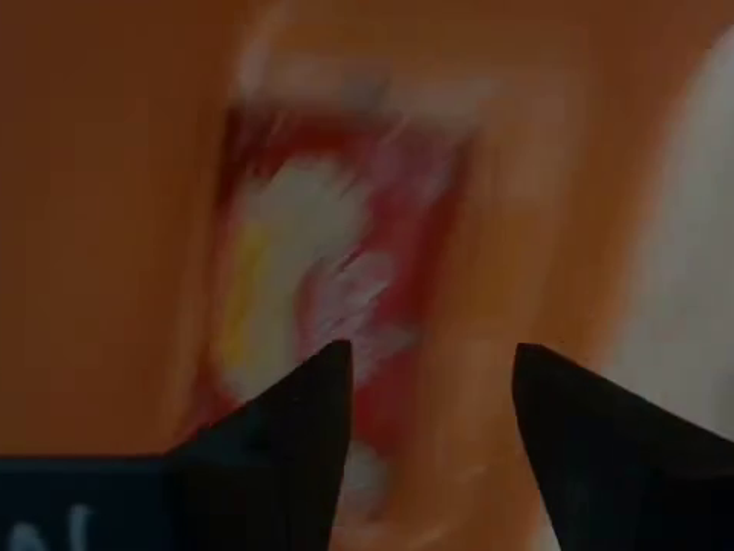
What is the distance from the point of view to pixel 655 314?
187mm

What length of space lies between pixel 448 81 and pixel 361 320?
0.324ft

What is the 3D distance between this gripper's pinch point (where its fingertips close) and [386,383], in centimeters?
8.4

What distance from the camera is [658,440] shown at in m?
0.06

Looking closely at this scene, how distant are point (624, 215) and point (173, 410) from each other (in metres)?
0.20

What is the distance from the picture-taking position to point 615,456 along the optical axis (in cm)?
6.5

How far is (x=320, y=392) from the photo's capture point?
0.08 meters

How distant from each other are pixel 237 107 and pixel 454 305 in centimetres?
11.5

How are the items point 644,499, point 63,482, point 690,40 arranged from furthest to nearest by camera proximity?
point 690,40, point 644,499, point 63,482

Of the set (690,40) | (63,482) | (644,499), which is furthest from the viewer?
(690,40)

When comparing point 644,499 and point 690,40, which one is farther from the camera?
point 690,40

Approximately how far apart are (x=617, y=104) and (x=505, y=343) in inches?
4.00

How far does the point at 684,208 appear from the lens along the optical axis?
0.18m

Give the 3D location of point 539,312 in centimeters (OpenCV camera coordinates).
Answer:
(7.0, 1.5, 19.6)

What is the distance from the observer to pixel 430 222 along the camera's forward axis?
7.50 inches

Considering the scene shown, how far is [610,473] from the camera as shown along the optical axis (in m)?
0.07

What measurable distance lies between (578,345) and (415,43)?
5.38 inches

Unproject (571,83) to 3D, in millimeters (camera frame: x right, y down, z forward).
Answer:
(79, -74, 186)

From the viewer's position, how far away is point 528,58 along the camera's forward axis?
188 millimetres

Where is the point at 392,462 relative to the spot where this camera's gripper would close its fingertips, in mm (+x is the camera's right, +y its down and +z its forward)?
(-7, 52, 81)

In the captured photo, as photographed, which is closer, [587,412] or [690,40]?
[587,412]

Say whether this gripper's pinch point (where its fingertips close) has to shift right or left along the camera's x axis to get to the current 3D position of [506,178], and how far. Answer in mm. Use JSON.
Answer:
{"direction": "right", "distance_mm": 38}

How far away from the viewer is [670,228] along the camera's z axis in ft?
0.60

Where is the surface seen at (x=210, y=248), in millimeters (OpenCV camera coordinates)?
(-61, -11, 199)

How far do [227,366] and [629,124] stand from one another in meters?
0.18

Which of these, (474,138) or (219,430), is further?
(474,138)

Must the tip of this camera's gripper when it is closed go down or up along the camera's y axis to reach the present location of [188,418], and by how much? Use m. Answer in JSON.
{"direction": "down", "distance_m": 0.037}
